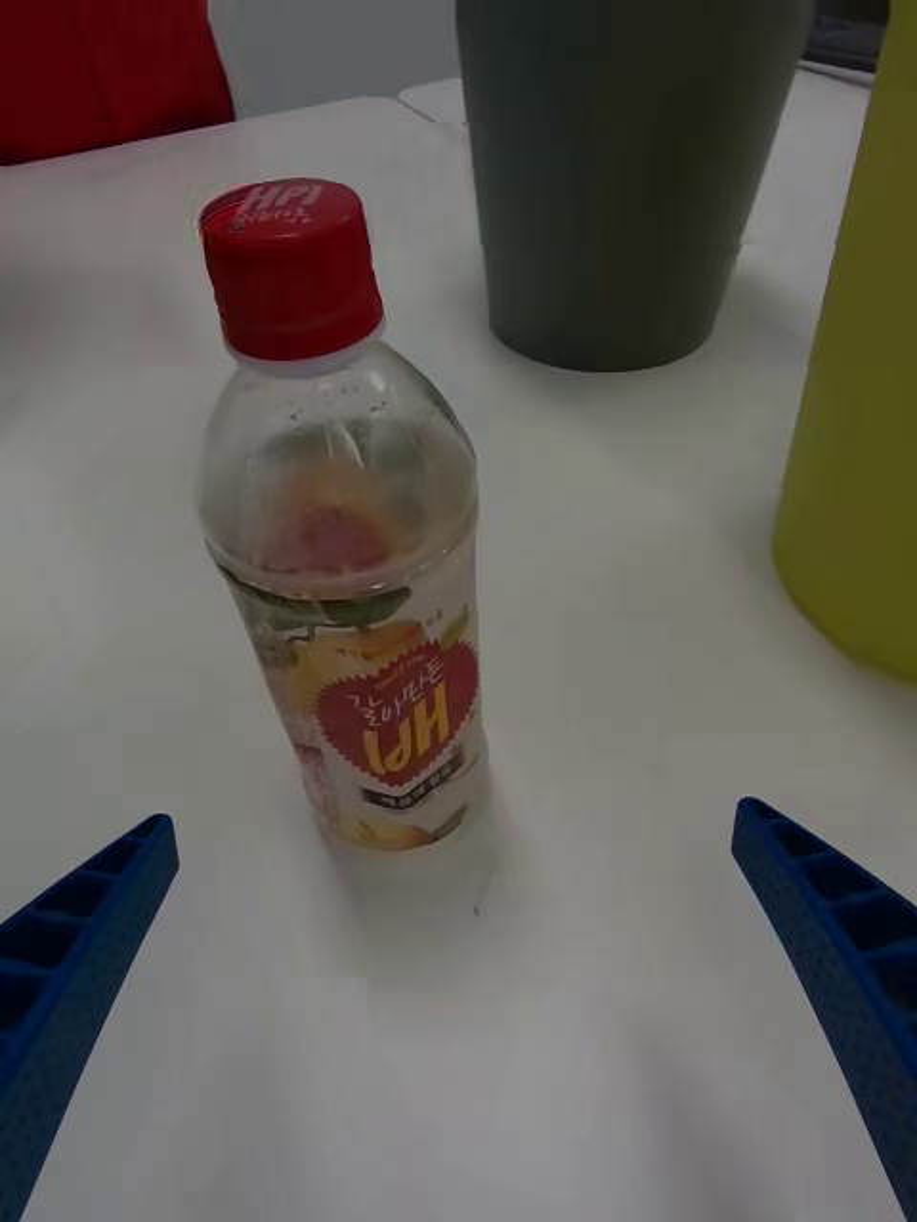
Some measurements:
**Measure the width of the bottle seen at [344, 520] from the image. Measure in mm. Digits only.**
62

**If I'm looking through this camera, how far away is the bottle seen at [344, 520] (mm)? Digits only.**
156

